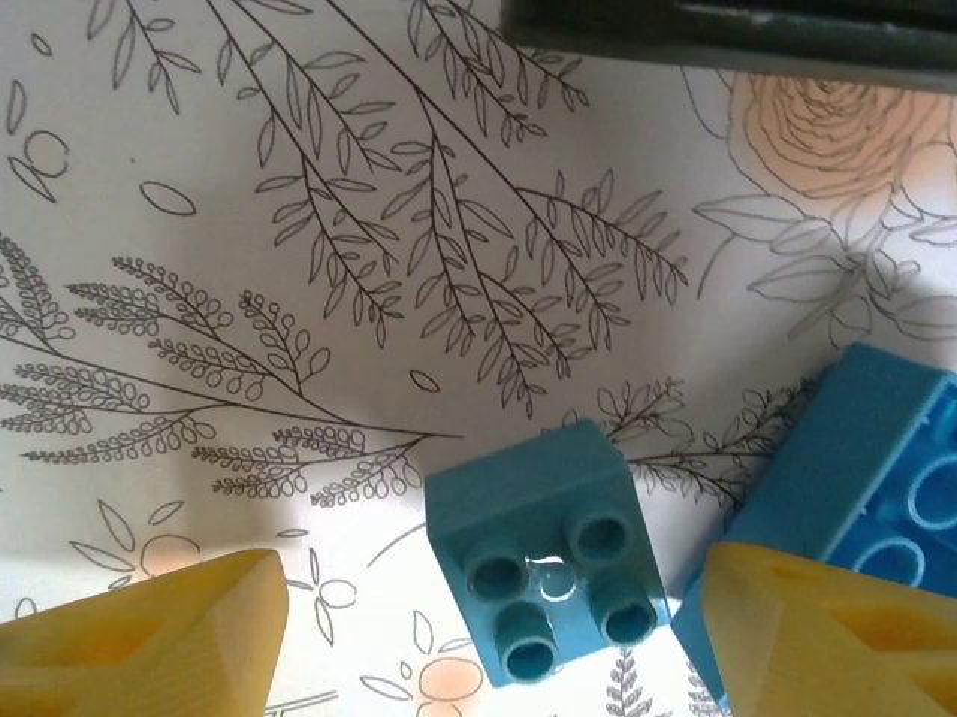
If we want the small blue lego @ (546, 568) and the bigger blue lego @ (882, 478) less likely to touch, which way should the bigger blue lego @ (882, 478) be nudged sideways in the picture, left or right? -> Right
A gripper sweeps horizontally across the image from the right edge to the left edge. Which does it pass first, the small blue lego @ (546, 568) or the bigger blue lego @ (882, 478)? -> The bigger blue lego
